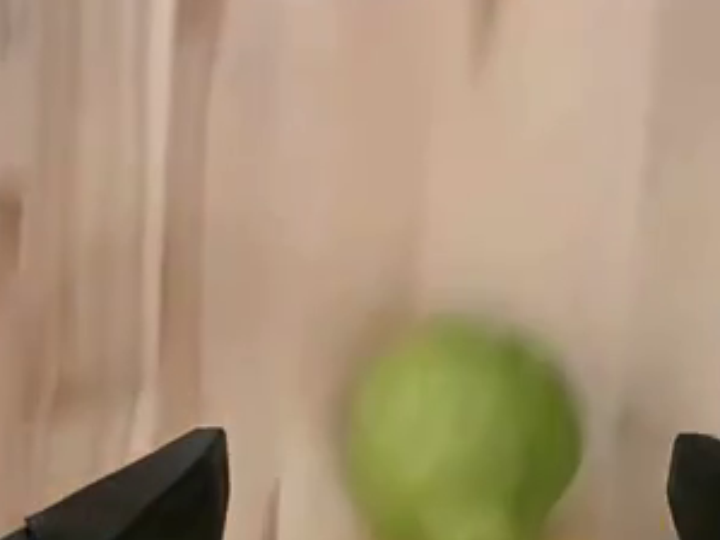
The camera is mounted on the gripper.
Operator: distance from camera to the spot at pixel (90, 439)? (in centimeters) Just the number.
Robot: 26.9
Operator: Would you say the spot at pixel (343, 452) lies more than 64 cm from where the camera is?
Robot: No
Operator: Given the spot at pixel (266, 492) and the spot at pixel (470, 524), return the one farther from the camera.
Robot: spot at pixel (266, 492)
